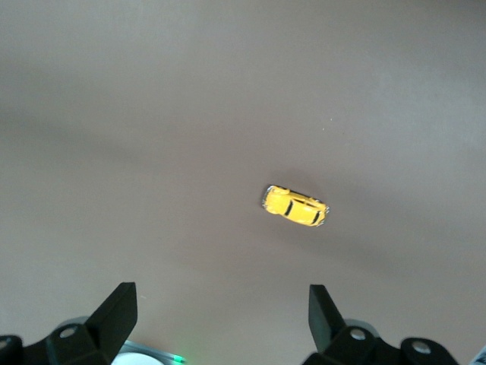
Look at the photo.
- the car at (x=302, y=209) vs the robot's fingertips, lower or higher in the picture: higher
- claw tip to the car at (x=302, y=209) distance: 34 centimetres
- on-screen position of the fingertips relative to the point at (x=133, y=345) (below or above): above
